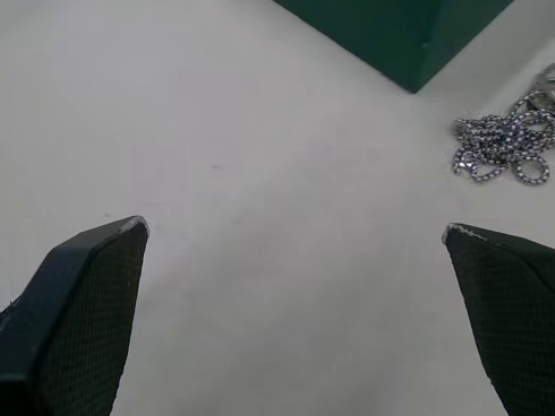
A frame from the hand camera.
Input: Compute the norm of the vector from the spot at pixel (262, 144) to the spot at pixel (145, 138). Measure in m. No need to be exact. Leave out the unit.
Output: 0.06
Input: Quick one: depth of the spot at pixel (449, 60), in m? No need to be exact. Leave out the unit.
Output: 0.20
Input: What's the distance to the spot at pixel (247, 198) from the camera position, in m? No need to be exact. Leave out the unit.
Output: 0.19
Input: The spot at pixel (262, 144) closer than 0.1 metres to the lens?
Output: no
